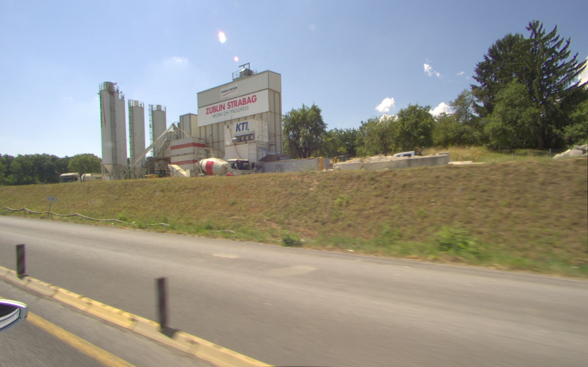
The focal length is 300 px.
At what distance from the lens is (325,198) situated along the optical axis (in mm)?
13794

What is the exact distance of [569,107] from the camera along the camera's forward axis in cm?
4653

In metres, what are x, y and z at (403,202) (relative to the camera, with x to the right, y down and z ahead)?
(4.26, 0.49, 11.73)

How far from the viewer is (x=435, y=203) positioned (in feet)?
36.4

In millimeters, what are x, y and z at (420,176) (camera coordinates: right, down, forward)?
(5286, -500, 12647)

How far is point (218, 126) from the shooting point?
162 ft

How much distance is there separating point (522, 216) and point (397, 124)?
4096 cm

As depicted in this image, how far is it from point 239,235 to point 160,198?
10.7 meters

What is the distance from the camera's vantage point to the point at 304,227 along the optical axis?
12.3 m

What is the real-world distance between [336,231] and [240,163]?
28.4 metres

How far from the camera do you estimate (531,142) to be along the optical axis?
4585cm

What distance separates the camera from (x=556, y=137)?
2101 inches

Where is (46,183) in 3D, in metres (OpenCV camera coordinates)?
(-31.45, -0.70, 38.06)

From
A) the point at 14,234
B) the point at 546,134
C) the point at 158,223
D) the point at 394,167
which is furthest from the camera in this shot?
the point at 546,134

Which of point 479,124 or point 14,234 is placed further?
point 479,124

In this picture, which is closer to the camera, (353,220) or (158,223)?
(353,220)

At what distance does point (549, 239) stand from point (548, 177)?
3222 millimetres

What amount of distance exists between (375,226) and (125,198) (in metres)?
18.4

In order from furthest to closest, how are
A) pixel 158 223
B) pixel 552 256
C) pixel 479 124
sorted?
pixel 479 124, pixel 158 223, pixel 552 256

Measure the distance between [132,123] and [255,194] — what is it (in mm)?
56573

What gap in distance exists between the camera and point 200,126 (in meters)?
52.1

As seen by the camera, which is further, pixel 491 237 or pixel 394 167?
pixel 394 167

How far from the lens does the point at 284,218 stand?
13158mm
